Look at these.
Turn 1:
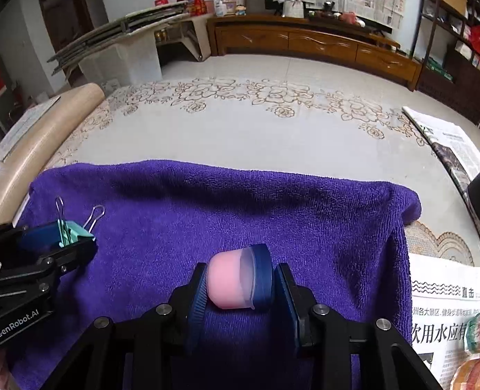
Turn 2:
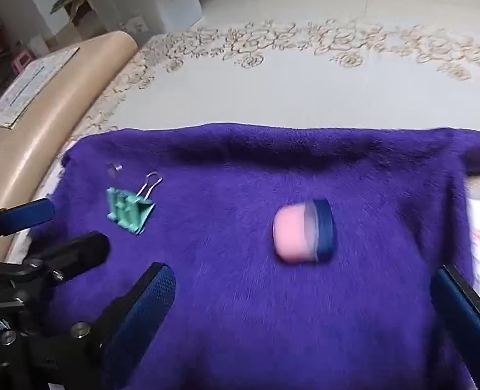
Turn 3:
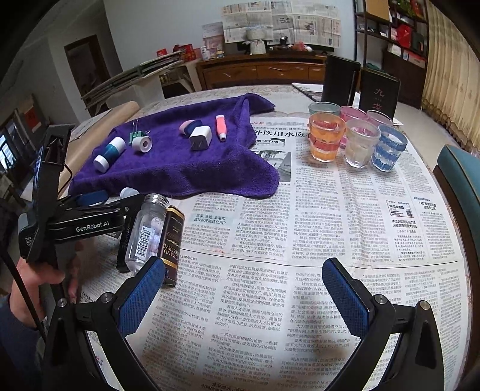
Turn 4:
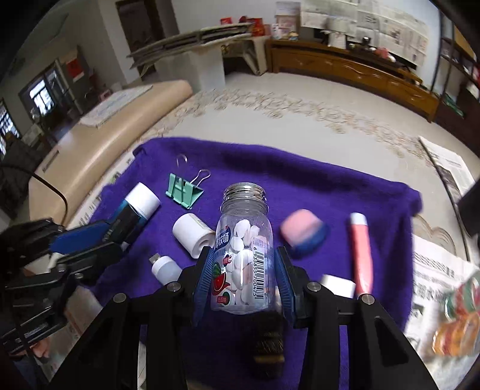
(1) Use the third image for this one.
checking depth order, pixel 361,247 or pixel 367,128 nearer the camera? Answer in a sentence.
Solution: In the comparison between pixel 361,247 and pixel 367,128, the closer to the camera is pixel 361,247.
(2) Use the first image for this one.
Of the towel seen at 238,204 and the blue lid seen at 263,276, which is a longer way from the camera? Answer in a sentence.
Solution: Comparing the blue lid seen at 263,276 and the towel seen at 238,204, the more distant object is the towel.
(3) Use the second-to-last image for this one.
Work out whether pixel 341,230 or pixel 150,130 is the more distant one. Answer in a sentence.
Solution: Of pixel 341,230 and pixel 150,130, the camera is farther from pixel 150,130.
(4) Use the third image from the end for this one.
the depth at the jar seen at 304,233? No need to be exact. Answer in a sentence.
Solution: The jar seen at 304,233 lies at roughly 162 mm from the camera.
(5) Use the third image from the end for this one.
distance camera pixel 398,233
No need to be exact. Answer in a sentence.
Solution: The distance between the lens and pixel 398,233 is 159 mm.
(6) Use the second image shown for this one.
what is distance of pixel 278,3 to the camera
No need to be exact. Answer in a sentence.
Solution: The z-distance from the camera to pixel 278,3 is 1283 mm.
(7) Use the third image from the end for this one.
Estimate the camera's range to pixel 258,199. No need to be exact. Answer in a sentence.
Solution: The picture puts pixel 258,199 at a depth of 205 mm.
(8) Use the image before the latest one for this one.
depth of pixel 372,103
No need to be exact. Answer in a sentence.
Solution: Pixel 372,103 has a depth from the camera of 248 mm.
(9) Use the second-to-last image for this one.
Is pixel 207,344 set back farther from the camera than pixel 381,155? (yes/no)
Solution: No
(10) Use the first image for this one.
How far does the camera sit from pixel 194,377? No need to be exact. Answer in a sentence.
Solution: The distance between the camera and pixel 194,377 comes out to 84 mm.
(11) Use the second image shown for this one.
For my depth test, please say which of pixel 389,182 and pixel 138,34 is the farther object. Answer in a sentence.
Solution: Depth comparison of pixel 389,182 and pixel 138,34: the farther is pixel 138,34.
